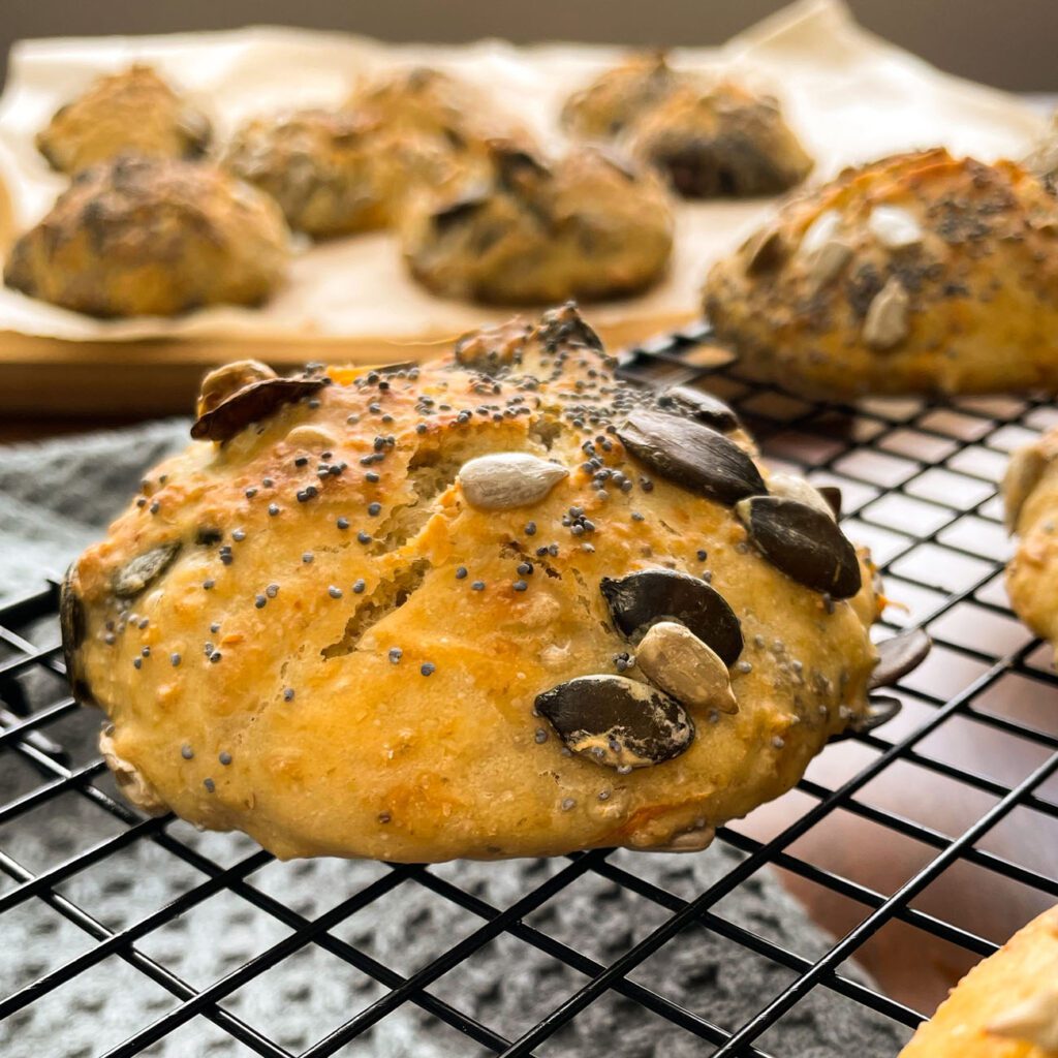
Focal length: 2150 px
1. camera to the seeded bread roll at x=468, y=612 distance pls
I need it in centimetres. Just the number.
18.4
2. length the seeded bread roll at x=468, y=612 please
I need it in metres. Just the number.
0.070
